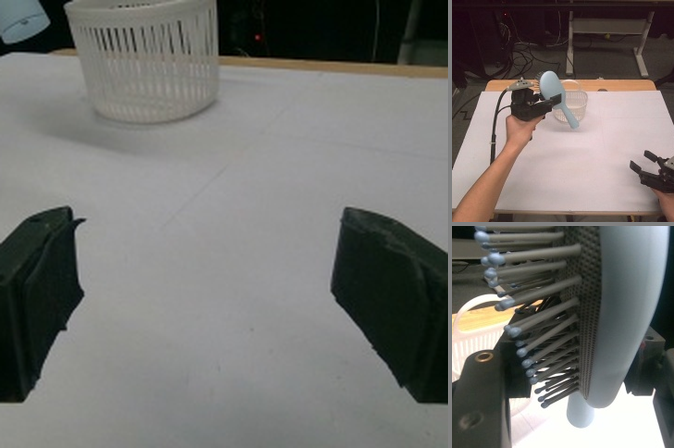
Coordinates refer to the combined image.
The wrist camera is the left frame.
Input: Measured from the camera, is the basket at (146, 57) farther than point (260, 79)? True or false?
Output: False.
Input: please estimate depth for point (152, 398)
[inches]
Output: Roughly 5.9 inches.
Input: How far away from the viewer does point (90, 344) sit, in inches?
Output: 6.6 inches or so.
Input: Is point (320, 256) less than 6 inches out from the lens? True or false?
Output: False.
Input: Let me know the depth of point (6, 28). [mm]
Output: I'd say 226 millimetres.
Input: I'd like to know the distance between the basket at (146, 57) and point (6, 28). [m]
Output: About 0.106 metres apart.
